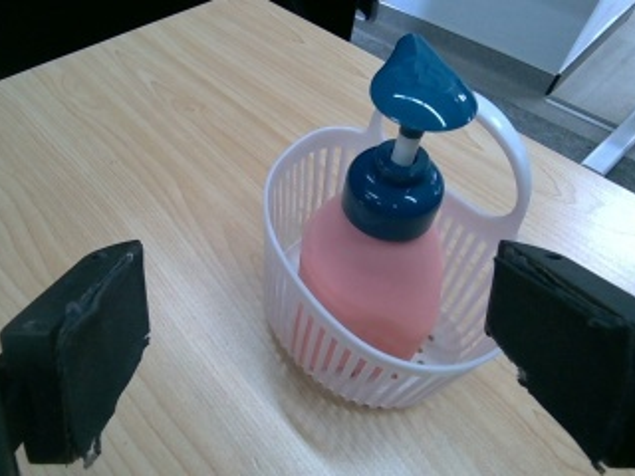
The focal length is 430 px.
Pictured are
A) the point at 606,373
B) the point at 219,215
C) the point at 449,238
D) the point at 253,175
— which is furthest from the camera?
the point at 253,175

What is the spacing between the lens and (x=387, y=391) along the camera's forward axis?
0.668ft

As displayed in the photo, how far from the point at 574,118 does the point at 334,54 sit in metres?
1.26

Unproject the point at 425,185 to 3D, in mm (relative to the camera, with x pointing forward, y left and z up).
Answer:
(162, -39, 19)

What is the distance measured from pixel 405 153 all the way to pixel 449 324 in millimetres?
147

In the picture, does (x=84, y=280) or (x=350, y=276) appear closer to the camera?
(x=84, y=280)

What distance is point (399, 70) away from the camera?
13.9 cm

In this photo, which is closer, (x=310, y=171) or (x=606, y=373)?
(x=606, y=373)

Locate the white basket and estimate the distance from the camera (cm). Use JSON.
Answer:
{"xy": [310, 328], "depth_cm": 19.4}

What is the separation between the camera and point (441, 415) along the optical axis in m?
0.24

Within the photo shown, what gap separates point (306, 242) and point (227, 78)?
0.29m

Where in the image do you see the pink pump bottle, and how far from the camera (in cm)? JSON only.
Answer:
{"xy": [370, 272], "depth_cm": 17.7}

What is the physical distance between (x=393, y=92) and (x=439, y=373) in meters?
0.10

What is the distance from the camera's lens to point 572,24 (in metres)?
1.35

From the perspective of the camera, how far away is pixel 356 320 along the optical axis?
18.9 cm

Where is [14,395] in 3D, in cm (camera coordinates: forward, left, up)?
(5.7, 4.3, -2.2)

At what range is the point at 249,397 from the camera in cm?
23.9

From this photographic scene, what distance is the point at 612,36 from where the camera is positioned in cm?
175.0

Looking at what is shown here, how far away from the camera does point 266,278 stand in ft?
0.73
